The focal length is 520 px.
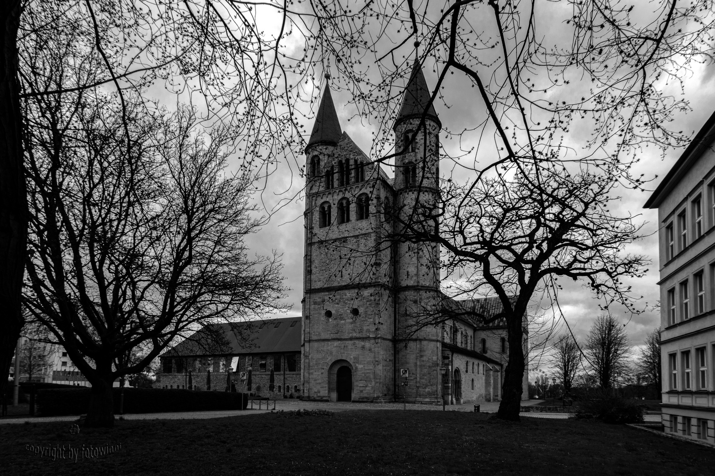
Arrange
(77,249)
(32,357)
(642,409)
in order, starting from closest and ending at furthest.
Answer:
(77,249), (642,409), (32,357)

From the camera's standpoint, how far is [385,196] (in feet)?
140

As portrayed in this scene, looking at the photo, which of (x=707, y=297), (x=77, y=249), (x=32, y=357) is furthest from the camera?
(x=32, y=357)

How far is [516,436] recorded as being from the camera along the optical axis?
544 inches

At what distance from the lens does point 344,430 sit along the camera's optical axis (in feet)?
47.0

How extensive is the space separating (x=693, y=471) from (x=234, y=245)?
1341 centimetres

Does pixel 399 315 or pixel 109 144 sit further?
pixel 399 315

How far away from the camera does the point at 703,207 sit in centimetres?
1667

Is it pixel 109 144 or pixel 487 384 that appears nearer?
pixel 109 144

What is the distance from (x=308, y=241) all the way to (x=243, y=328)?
25.7 meters

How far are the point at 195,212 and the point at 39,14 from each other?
378 inches

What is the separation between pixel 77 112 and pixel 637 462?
13.7 meters

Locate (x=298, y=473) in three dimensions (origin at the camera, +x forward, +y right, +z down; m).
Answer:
(8.88, -1.00, 4.01)

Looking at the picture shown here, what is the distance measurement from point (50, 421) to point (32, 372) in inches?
2012

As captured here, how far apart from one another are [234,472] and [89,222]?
8789mm

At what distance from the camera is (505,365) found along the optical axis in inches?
2689

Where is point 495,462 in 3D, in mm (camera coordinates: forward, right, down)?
(10117, 2683, 4360)

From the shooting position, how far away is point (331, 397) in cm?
4081

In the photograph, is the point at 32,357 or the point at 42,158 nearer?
the point at 42,158

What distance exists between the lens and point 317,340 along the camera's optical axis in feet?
139

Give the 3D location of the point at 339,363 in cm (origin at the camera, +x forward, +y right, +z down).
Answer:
(4138, -142, 996)

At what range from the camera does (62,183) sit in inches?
382

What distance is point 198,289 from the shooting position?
15.2 metres
